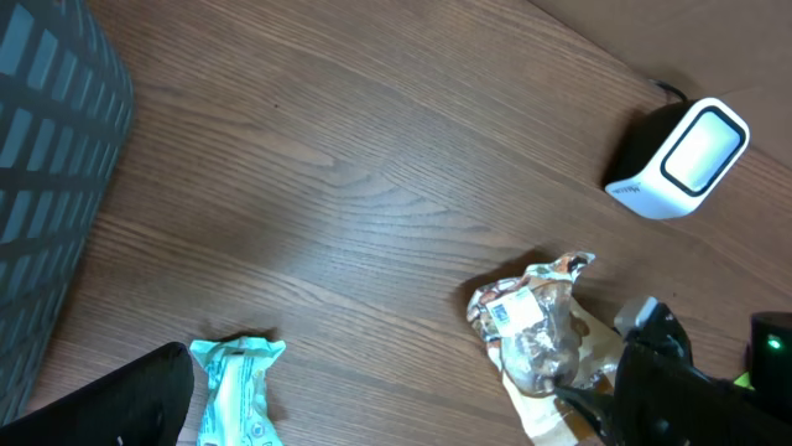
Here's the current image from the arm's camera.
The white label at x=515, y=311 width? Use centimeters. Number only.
5.2
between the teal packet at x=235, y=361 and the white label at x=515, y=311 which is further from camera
white label
